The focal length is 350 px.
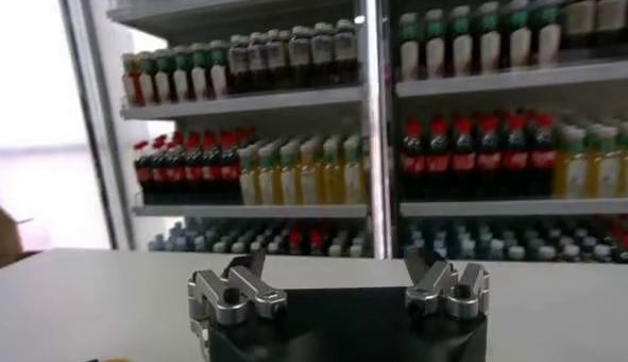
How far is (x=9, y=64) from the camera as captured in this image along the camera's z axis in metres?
2.207

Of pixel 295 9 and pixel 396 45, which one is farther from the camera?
pixel 295 9

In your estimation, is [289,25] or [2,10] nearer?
[289,25]

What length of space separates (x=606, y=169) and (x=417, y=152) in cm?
49.3

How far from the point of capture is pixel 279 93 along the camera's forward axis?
3.646 ft

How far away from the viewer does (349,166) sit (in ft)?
3.605

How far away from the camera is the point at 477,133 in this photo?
101.9cm

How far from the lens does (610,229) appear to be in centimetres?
101.3

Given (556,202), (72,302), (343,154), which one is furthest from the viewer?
(343,154)

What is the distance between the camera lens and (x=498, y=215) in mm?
1186

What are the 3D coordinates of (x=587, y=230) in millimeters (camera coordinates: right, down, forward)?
(846, 153, 1050)

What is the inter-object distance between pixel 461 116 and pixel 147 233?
6.221 ft

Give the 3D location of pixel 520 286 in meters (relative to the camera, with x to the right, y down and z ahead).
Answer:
(0.271, 0.139, 0.450)

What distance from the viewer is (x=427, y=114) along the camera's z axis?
4.216ft

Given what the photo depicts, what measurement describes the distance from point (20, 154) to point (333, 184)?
2306 millimetres

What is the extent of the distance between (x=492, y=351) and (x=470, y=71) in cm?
85.1

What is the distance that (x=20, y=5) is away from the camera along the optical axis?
6.878ft

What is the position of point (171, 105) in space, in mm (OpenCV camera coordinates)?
(-487, -257, 1224)

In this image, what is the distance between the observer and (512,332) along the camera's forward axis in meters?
0.371

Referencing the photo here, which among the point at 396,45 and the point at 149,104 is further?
the point at 149,104

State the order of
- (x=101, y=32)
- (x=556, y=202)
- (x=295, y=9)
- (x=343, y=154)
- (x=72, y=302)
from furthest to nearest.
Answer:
1. (x=101, y=32)
2. (x=295, y=9)
3. (x=343, y=154)
4. (x=556, y=202)
5. (x=72, y=302)

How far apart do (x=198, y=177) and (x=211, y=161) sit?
0.081 m

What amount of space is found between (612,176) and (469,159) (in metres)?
0.365
